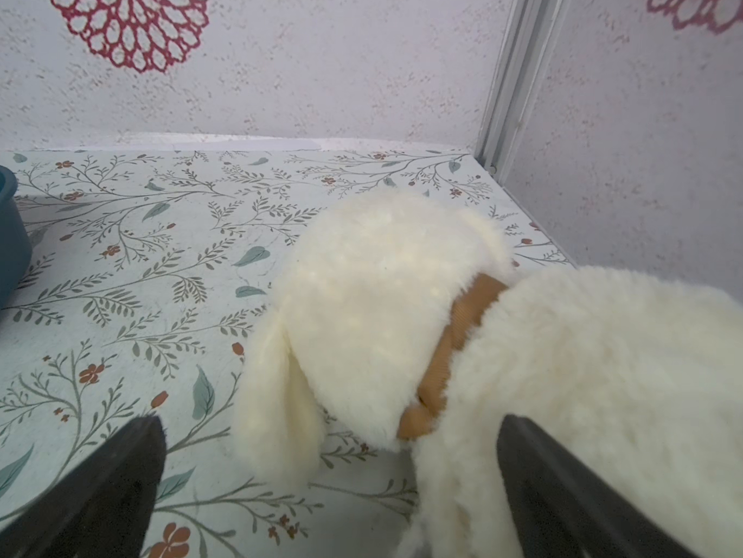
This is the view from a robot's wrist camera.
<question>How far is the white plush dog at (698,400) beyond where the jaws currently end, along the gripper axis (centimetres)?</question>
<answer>0.8 cm.</answer>
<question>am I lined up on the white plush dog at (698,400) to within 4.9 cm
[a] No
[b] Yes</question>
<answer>a</answer>
